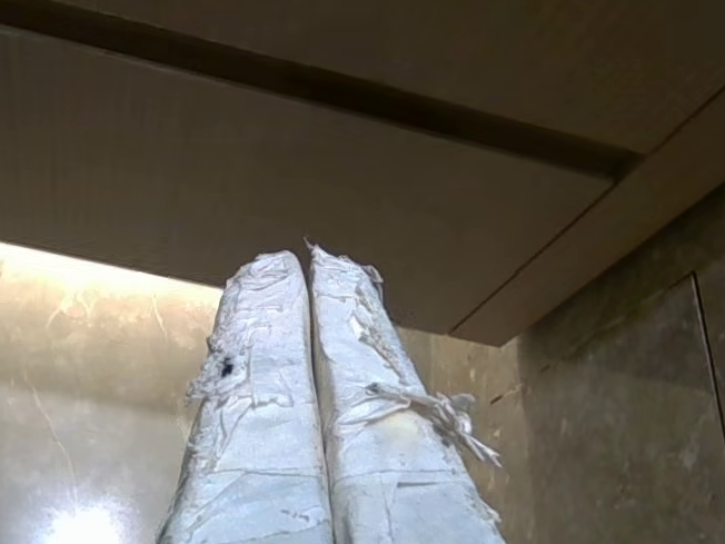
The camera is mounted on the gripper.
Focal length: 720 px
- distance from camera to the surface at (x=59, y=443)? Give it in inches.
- 25 in
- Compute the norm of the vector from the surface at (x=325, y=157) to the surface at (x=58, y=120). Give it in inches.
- 7 in
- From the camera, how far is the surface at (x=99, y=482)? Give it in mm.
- 648 mm
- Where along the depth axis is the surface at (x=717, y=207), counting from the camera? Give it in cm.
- 53 cm
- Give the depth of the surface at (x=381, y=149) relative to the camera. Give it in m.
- 0.48 m
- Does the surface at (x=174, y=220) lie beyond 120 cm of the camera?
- no
